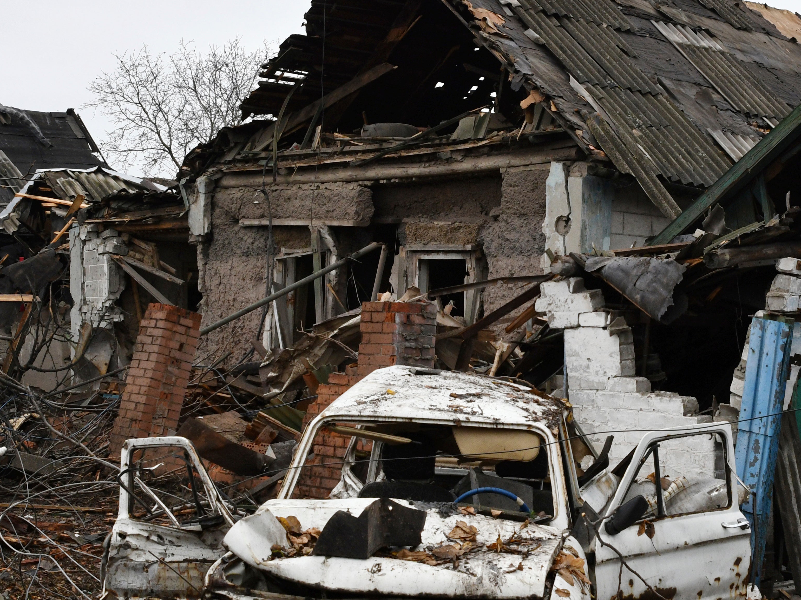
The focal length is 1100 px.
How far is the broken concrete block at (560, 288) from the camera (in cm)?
928.9
